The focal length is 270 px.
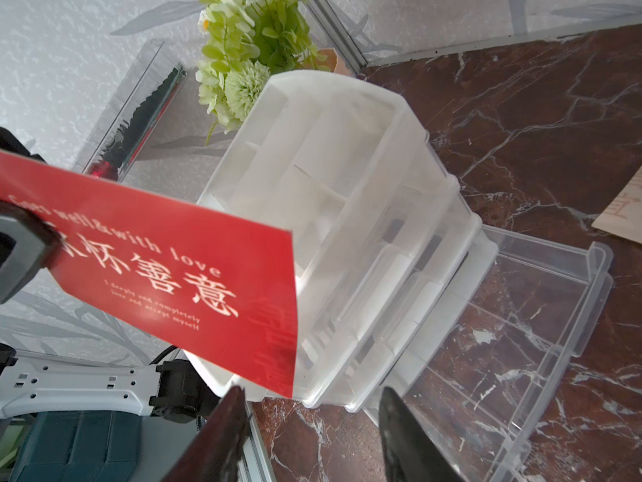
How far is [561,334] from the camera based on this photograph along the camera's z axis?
0.260 metres

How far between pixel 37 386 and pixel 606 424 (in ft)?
2.085

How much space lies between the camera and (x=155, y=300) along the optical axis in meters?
0.117

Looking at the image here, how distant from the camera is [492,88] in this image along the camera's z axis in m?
0.417

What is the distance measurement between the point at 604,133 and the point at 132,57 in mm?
748

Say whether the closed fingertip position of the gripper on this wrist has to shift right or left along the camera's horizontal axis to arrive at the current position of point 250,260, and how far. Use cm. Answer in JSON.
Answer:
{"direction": "left", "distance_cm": 1.9}

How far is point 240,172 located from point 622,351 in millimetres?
374

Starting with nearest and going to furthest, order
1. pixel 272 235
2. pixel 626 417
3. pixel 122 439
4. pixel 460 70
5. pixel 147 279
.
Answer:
pixel 272 235
pixel 147 279
pixel 626 417
pixel 460 70
pixel 122 439

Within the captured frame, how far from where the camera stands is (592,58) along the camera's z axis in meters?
0.341

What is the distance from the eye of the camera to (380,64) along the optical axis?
0.656 meters

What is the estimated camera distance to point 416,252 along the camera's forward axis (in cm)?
23.5

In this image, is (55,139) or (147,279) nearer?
(147,279)

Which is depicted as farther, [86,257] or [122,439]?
[122,439]

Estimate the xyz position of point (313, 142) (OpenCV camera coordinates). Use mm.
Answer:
(-6, -72, 214)

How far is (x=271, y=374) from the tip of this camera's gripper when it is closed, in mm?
33

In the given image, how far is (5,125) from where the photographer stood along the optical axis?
467 millimetres

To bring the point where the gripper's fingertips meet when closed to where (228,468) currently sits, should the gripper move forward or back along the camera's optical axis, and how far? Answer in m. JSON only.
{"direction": "back", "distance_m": 0.020}

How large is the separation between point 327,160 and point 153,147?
1.781ft

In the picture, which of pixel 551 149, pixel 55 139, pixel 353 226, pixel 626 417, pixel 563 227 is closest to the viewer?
pixel 353 226

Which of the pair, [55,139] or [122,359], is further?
[122,359]

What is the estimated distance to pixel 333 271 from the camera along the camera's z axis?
19.1 cm

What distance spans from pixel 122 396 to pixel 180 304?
43.2 centimetres

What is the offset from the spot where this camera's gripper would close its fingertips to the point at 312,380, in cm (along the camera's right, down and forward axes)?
(-0.4, 6.5, 14.4)

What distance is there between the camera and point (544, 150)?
0.334 metres

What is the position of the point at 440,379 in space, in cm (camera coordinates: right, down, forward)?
(13.4, 14.6, 31.0)

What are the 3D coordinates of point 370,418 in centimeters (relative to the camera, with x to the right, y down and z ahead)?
(6.2, 20.9, 34.3)

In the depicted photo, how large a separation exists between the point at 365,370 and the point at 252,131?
0.260 metres
